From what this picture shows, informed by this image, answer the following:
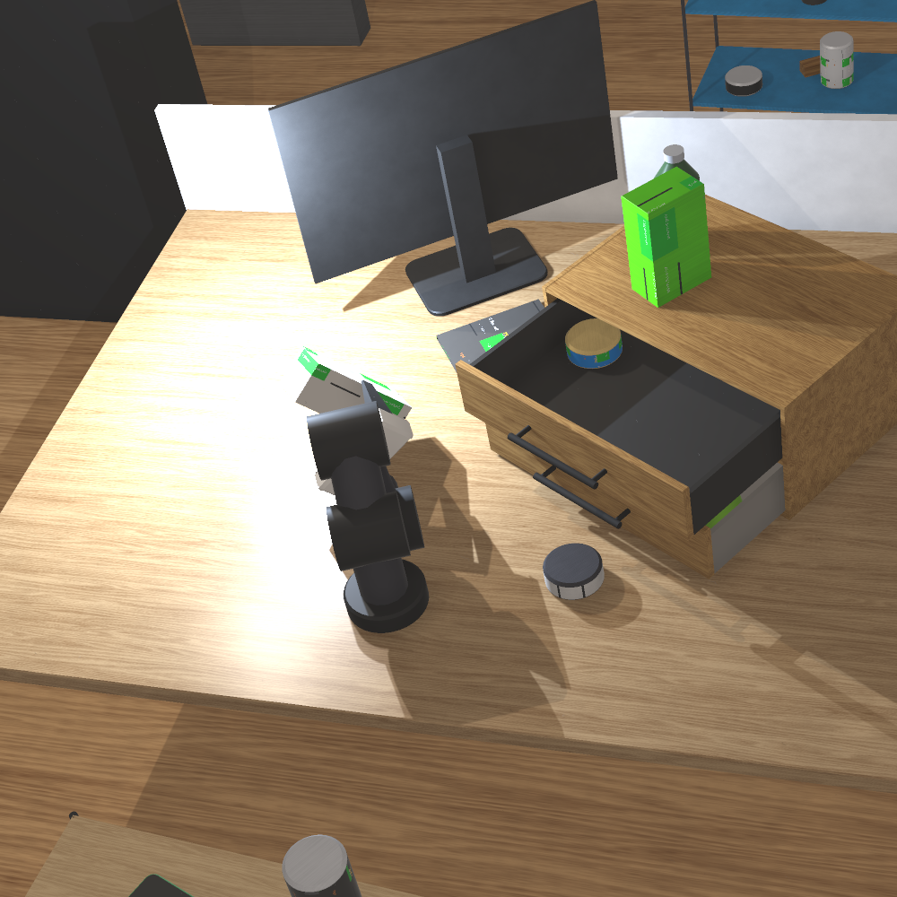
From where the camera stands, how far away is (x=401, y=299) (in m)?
3.11

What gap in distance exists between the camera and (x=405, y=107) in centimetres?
286.9

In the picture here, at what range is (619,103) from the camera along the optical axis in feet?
16.71

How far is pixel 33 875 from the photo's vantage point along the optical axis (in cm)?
345.7

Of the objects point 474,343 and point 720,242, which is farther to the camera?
point 474,343

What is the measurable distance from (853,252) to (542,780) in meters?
1.17

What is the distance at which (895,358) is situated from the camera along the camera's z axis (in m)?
2.60

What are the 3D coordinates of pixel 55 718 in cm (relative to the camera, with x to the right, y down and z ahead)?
(-82.2, 56.3, 374.4)

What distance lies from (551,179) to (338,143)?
1.305 ft

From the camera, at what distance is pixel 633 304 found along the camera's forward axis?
2.65m

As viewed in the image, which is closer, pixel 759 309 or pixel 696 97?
pixel 759 309

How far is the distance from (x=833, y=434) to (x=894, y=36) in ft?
9.50

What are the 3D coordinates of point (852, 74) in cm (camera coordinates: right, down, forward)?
(92.1, -85.2, 408.4)

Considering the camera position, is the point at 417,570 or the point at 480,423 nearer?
the point at 417,570

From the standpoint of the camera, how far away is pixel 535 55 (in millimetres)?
2891

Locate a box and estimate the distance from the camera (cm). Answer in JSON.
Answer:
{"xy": [333, 385], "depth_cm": 268.5}

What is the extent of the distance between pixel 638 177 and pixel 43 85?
1.74 metres

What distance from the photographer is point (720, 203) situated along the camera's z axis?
279.3cm
